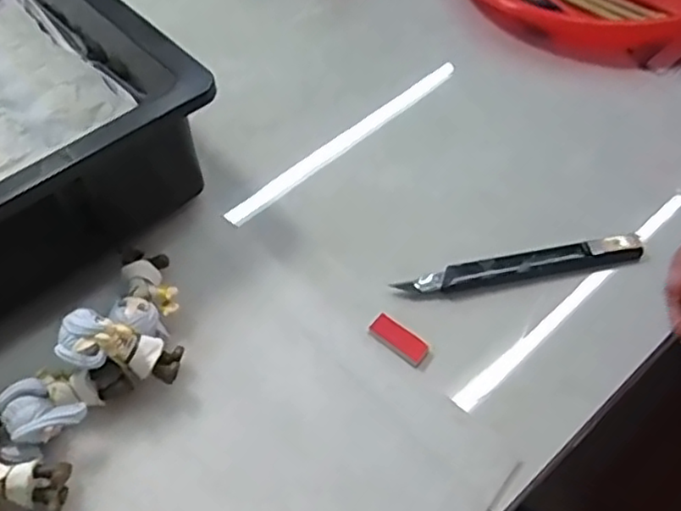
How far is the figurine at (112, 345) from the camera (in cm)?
34.8
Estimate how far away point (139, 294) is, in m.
0.377
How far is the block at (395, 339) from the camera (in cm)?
37.9
